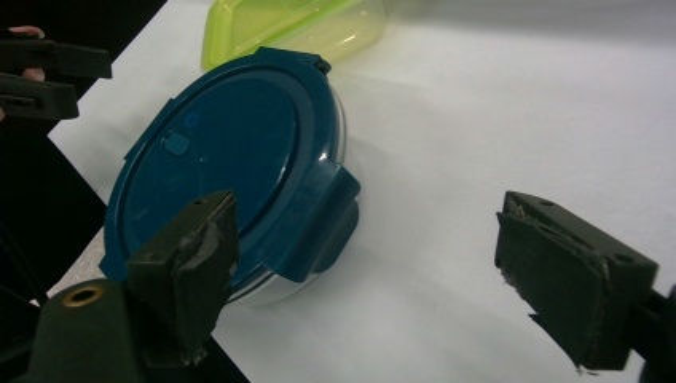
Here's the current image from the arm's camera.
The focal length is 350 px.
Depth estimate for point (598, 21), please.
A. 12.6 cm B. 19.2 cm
B. 19.2 cm
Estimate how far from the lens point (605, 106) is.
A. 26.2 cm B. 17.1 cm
B. 17.1 cm
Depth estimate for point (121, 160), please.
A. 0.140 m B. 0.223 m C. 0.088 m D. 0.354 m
D. 0.354 m
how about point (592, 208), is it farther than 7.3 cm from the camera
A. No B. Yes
B. Yes
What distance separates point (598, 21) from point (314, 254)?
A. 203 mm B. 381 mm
A. 203 mm
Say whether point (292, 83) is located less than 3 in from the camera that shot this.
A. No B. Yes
A. No
